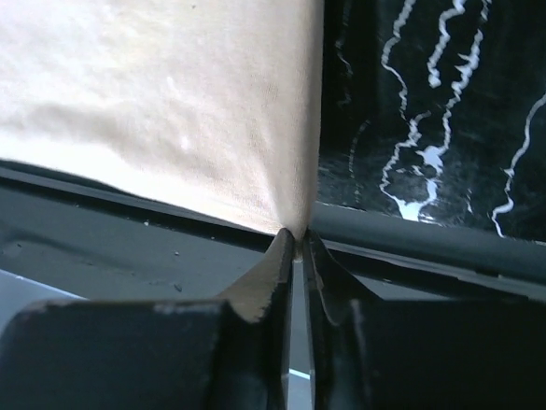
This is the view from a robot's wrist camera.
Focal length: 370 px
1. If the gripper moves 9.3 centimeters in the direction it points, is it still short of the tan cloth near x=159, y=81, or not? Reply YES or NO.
NO
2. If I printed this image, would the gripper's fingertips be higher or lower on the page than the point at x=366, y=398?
higher
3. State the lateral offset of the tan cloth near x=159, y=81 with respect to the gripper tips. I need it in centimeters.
6.2 centimeters left
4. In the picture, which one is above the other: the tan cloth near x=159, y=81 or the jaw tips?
the tan cloth near x=159, y=81
